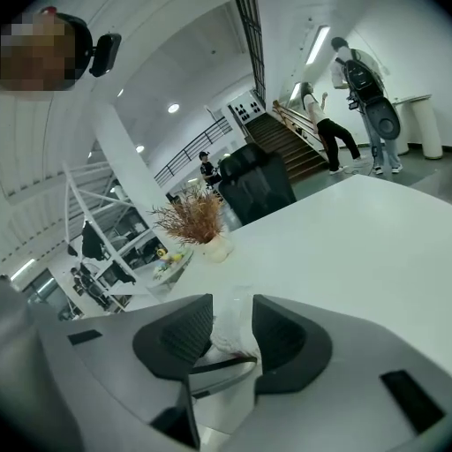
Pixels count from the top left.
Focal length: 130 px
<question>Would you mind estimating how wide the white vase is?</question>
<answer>0.09 meters.</answer>
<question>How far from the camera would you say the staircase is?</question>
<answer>2.39 meters.</answer>
